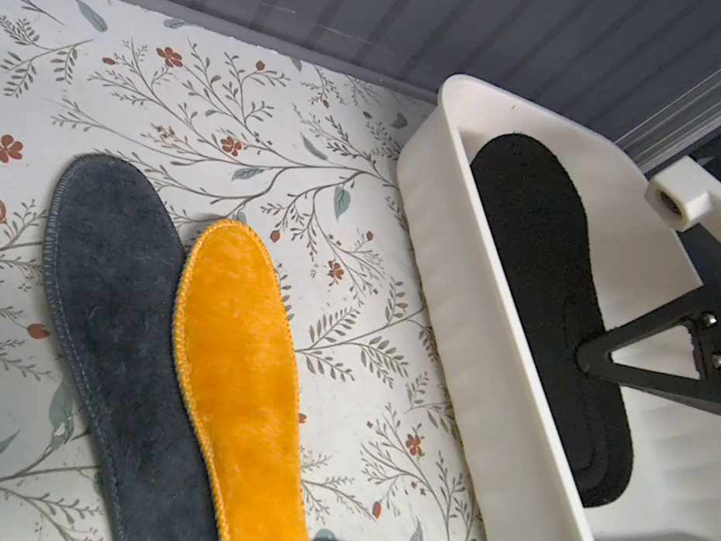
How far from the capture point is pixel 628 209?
540 millimetres

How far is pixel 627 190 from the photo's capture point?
542 mm

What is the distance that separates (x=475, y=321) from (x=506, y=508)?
10.0 centimetres

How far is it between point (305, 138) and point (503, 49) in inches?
11.06

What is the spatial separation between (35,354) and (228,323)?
0.100 metres

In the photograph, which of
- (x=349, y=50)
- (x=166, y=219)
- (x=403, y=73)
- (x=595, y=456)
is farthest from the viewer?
(x=403, y=73)

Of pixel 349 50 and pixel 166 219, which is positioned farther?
pixel 349 50

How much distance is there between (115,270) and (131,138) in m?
0.096

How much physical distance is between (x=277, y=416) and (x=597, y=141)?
0.392 metres

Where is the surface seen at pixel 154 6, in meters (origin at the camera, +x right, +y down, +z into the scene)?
(-0.152, -0.184, 0.373)

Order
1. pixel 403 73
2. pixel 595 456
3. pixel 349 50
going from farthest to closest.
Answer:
pixel 403 73 → pixel 349 50 → pixel 595 456

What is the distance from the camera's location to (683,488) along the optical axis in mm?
461

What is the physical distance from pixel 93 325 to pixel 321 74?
0.313 m

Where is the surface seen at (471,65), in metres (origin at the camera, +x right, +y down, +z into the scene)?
(0.101, -0.193, 0.599)

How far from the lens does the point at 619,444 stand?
1.380 ft

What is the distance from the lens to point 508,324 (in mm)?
319

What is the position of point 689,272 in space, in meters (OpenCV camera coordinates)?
(0.246, 0.005, 0.503)

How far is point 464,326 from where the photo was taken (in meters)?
0.354

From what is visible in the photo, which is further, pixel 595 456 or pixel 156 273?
pixel 595 456

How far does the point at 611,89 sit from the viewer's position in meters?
0.703

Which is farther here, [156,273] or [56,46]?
[56,46]

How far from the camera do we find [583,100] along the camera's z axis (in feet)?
2.316

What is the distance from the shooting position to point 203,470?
8.90 inches
